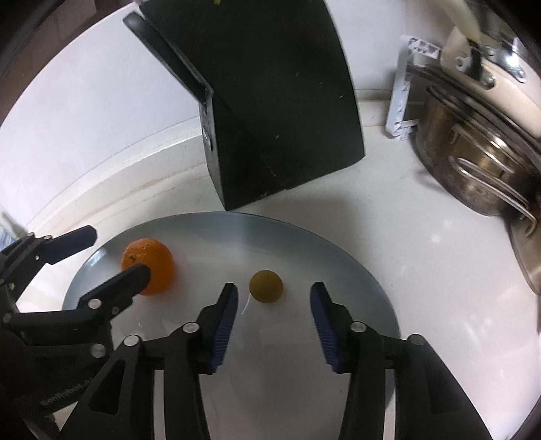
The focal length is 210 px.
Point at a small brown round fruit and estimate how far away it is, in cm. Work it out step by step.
Position in the image: (265, 284)
Opposite edges: (249, 286), (283, 286)
Size in the image = 283 - 249 = 34 px
True size ~ 2.3 cm
Distance from the camera = focal length * true size / size in the image = 210 * 2.3 / 34 = 14.2 cm
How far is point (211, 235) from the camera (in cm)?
17.0
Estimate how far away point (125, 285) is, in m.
0.092
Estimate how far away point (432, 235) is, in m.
0.164
